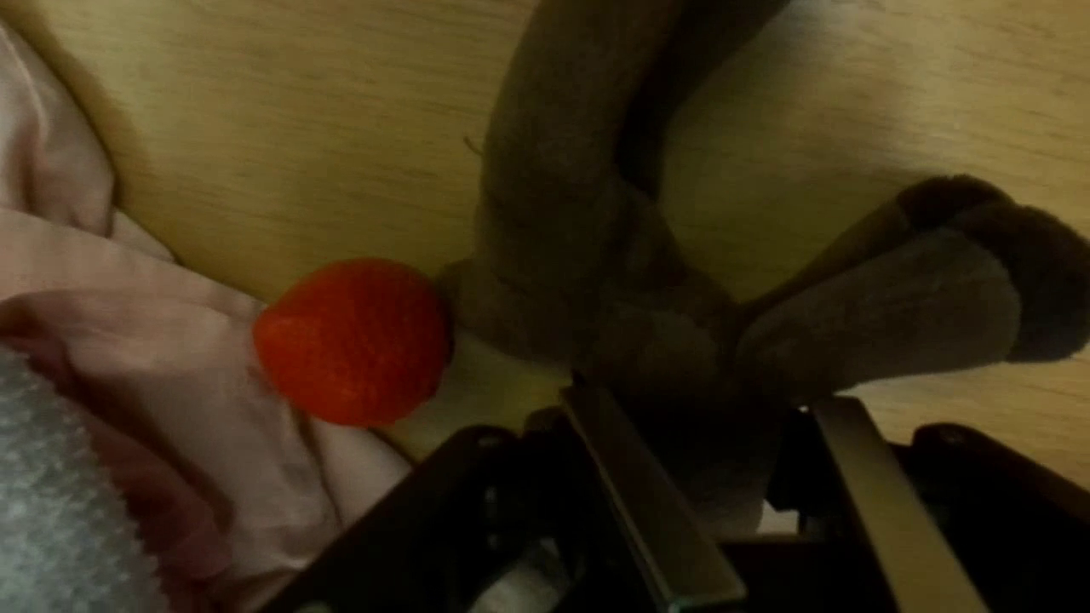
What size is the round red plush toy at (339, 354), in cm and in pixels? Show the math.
True size ≈ 4.4 cm
Edges: (276, 388), (440, 301)
Apparent size = √((440 − 276)² + (388 − 301)²) = 186 px
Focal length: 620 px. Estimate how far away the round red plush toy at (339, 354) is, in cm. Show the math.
Depth = focal length × true size ÷ apparent size = 620 × 4.4 ÷ 186 = 14.7 cm
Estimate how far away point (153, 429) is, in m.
0.166
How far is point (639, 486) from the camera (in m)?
0.096
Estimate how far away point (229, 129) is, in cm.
17.7
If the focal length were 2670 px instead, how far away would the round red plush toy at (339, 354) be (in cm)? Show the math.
Depth = focal length × true size ÷ apparent size = 2670 × 4.4 ÷ 186 = 63.2 cm
